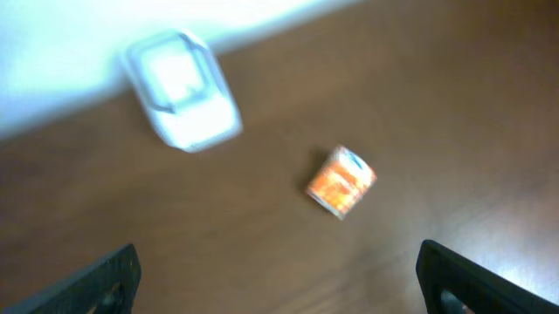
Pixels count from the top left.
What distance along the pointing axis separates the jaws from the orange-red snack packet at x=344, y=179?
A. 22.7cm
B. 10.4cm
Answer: A.
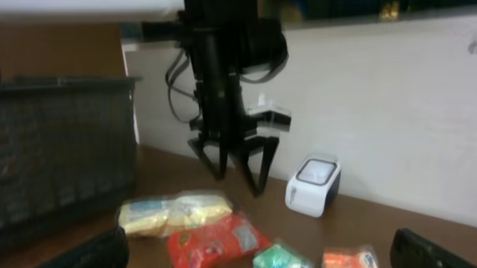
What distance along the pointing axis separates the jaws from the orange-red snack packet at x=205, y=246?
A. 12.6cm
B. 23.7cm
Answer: B.
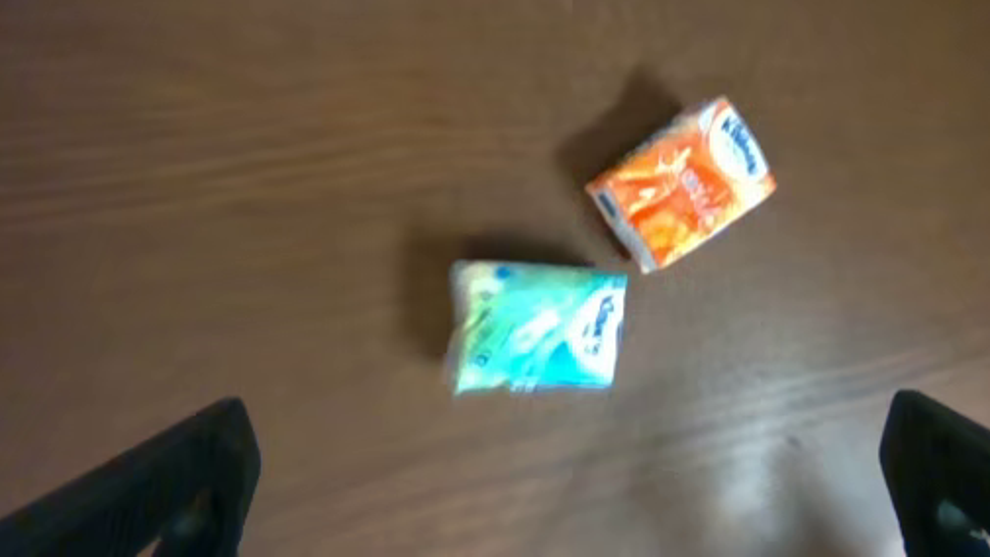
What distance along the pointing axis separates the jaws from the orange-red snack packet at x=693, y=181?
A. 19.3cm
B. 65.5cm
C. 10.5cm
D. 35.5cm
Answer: A.
